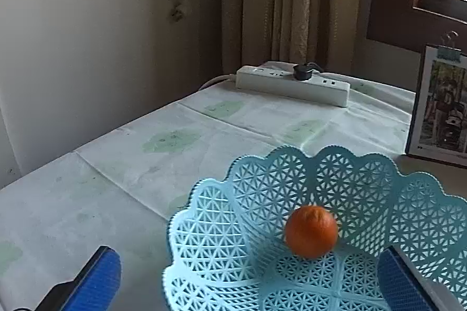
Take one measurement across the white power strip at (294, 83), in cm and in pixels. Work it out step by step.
True size ≈ 18.8 cm
Edges: (236, 73), (349, 93)
Apparent size = √((349 − 236)² + (93 − 73)²) = 115 px
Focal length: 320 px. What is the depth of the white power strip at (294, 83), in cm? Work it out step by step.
Distance = focal length × true size / apparent size = 320 × 18.8 / 115 = 52.3 cm
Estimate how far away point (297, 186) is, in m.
0.261
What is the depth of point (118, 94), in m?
0.695
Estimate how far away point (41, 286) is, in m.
0.187
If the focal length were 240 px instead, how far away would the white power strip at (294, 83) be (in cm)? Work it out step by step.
Distance = focal length × true size / apparent size = 240 × 18.8 / 115 = 39.2 cm
